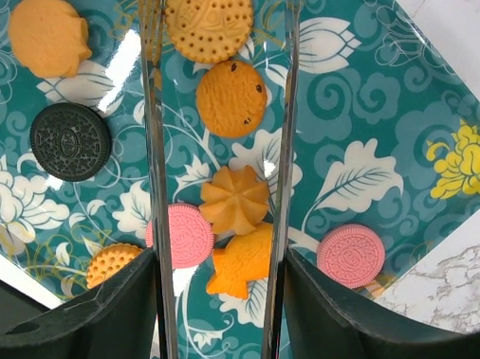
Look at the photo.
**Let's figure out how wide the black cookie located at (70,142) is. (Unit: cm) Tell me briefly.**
Approximately 4.6 cm.

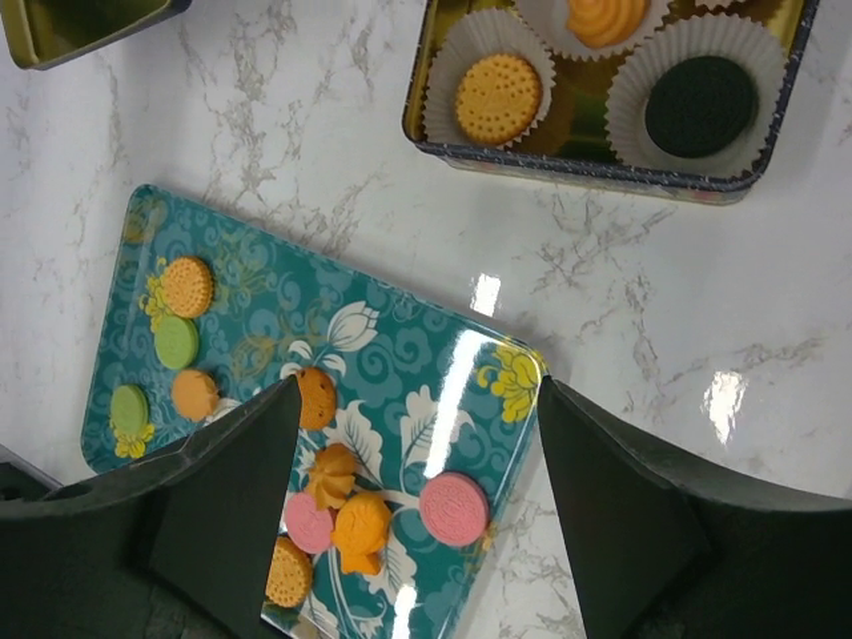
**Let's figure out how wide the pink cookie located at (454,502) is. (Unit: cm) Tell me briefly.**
Approximately 4.4 cm.

